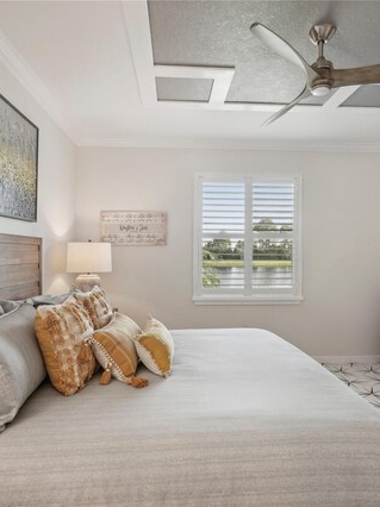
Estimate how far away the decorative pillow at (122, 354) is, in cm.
169.1
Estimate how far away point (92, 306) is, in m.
2.12
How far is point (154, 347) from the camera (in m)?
1.78
